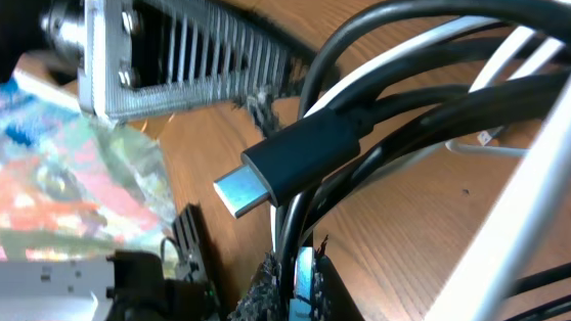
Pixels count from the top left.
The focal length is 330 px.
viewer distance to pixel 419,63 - 9 cm.
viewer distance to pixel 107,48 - 12 cm.
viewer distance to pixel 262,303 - 7 cm.
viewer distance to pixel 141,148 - 93 cm.
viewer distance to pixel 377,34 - 49 cm.
